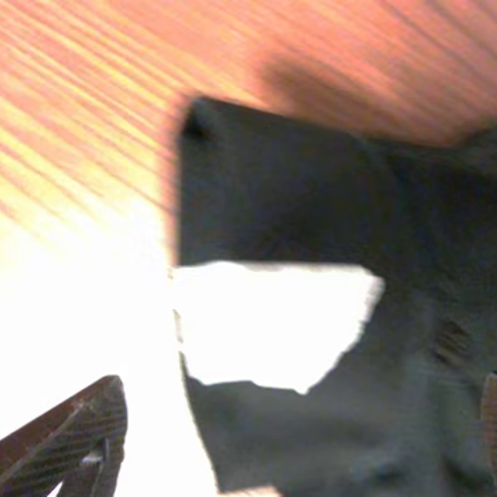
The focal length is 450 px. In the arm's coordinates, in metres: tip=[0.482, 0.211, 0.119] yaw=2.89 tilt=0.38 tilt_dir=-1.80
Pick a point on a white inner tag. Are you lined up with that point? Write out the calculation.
White inner tag: pixel (272, 318)
Spot straight below the gripper: (304, 303)
Error right in the picture: about -0.013 m
Error up in the picture: about 0.002 m
Picture right, in the arm's axes = (cos(yaw), sin(yaw)) = (cos(2.89), sin(2.89)) = (-0.969, 0.249)
Picture up, in the arm's axes = (-sin(yaw), cos(yaw)) = (-0.249, -0.969)
Move = error right * picture right + error up * picture up = -0.013 * (-0.969, 0.249) + 0.002 * (-0.249, -0.969) = (0.012, -0.005) m
Goal = tip + move = (0.482, 0.211) + (0.012, -0.005) = (0.494, 0.206) m
Distance to move = sqrt(0.012^2 + (-0.005)^2) = 0.013 m
Lined up (within 0.02 m)? 0.013 < 0.02, so yes
